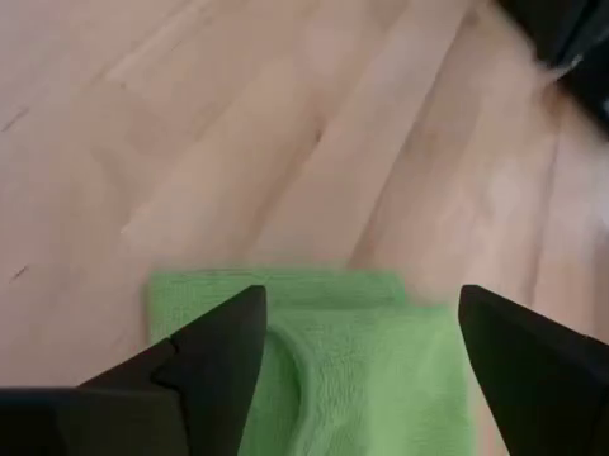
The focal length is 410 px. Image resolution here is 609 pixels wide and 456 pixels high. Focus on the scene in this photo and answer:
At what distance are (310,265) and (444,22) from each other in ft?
0.803

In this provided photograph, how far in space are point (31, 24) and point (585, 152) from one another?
427 millimetres

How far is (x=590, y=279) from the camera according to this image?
12.44 inches

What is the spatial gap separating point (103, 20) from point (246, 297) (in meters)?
0.153

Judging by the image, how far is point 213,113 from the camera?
194 millimetres

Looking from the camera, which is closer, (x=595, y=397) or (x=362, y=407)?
(x=595, y=397)

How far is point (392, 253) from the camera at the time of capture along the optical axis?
0.221 m

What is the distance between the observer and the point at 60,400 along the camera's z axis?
0.036m

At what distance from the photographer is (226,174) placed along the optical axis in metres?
0.187

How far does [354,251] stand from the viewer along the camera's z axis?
20.9cm

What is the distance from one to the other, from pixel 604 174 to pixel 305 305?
0.363 meters

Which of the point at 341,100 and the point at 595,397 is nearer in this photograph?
the point at 595,397

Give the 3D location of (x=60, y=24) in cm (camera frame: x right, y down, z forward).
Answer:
(-9.8, -8.2, 17.2)

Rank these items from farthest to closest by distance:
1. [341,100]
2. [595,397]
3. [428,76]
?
[428,76] → [341,100] → [595,397]

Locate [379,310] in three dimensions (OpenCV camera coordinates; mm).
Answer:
(37, 40, 198)

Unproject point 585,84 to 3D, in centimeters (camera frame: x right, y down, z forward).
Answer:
(27.8, -14.3, 39.0)

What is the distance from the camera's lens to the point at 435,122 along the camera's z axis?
275 mm

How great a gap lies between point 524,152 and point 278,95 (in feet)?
0.712

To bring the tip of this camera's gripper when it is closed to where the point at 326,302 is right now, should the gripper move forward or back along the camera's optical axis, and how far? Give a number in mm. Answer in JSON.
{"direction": "forward", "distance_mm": 83}

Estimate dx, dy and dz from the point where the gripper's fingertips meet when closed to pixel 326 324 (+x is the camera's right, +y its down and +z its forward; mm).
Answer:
(-8, 23, 71)

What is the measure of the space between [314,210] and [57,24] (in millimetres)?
131

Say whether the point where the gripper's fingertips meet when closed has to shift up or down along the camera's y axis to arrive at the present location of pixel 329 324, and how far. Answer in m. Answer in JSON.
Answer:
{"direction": "down", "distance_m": 0.023}

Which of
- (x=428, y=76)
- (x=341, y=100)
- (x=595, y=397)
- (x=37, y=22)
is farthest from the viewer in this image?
(x=428, y=76)

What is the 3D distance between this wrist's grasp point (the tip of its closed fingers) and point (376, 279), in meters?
0.102

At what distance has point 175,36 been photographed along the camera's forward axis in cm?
19.7

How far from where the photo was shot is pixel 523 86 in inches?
13.82

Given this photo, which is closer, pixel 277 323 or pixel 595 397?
pixel 595 397
